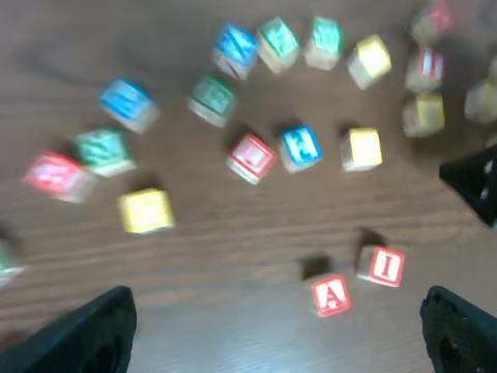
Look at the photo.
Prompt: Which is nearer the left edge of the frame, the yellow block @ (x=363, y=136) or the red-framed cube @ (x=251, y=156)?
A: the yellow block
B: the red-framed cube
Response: B

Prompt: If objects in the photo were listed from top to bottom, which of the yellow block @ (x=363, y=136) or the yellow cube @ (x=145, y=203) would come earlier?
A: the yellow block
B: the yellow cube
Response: A

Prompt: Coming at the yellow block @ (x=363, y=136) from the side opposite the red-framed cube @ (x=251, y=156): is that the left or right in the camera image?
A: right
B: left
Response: A

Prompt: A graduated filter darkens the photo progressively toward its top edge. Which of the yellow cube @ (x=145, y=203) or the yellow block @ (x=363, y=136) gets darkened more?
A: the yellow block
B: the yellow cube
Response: A

